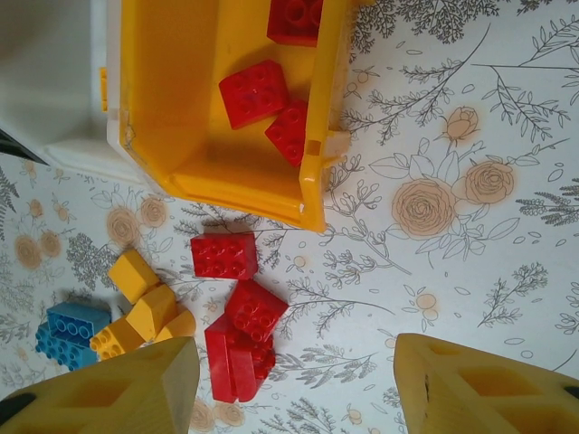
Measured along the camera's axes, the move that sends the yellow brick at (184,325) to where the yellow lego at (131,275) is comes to 0.049 metres to the left, 0.043 metres up and 0.006 metres forward.
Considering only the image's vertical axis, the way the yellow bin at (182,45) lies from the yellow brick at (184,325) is up.
